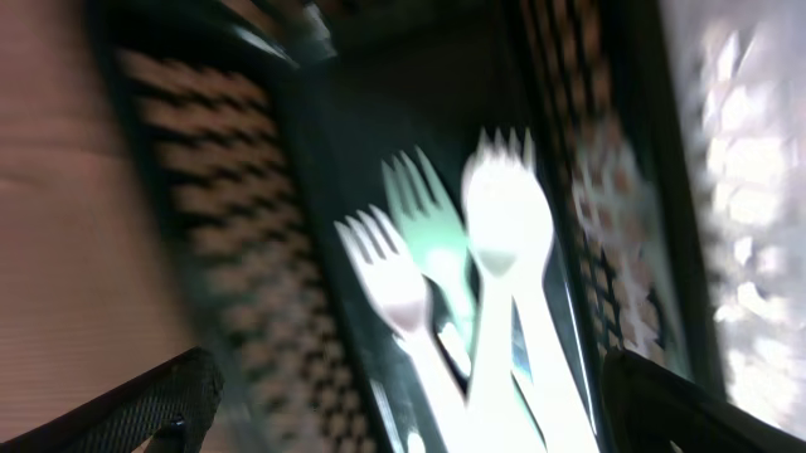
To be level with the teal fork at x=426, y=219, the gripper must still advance 3.7 inches.
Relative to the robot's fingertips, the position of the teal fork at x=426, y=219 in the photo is higher.
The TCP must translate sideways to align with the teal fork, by 0.4 inches to the right.
